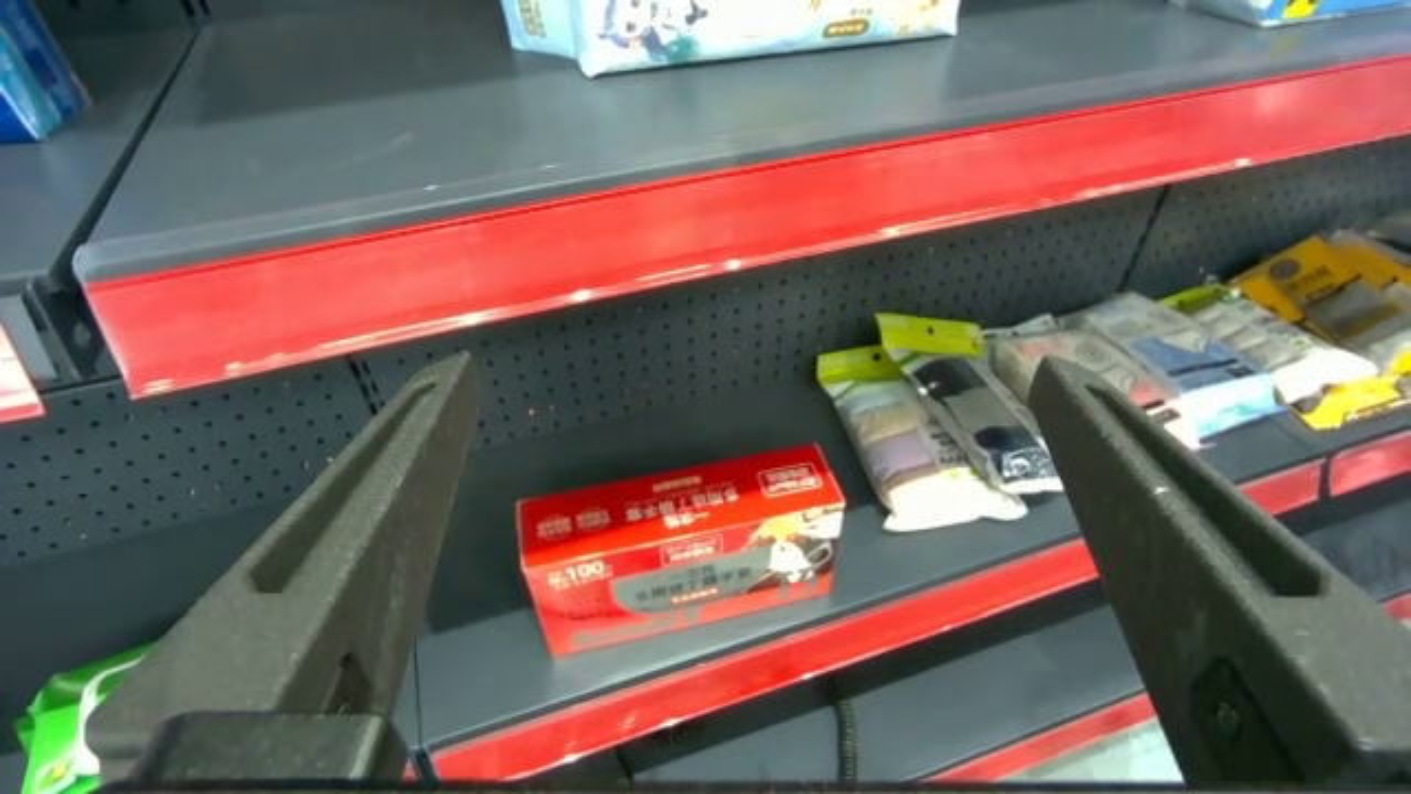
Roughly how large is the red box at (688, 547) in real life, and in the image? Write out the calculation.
Real size ≈ 22.8 cm
Edges: (527, 580), (840, 517)
Size in the image = √((840 − 527)² + (580 − 517)²) = 319 px
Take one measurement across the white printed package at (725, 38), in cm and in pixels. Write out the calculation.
Real size ≈ 21.7 cm
Edges: (510, 38), (913, 38)
Size in the image = 913 − 510 = 403 px
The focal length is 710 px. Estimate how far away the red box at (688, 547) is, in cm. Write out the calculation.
Distance = focal length × real size / size in the image = 710 × 22.8 / 319 = 50.7 cm
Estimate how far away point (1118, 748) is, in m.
0.942
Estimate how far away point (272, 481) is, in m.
0.658
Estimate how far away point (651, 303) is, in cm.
67.6
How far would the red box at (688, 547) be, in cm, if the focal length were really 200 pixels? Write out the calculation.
Distance = focal length × real size / size in the image = 200 × 22.8 / 319 = 14.3 cm
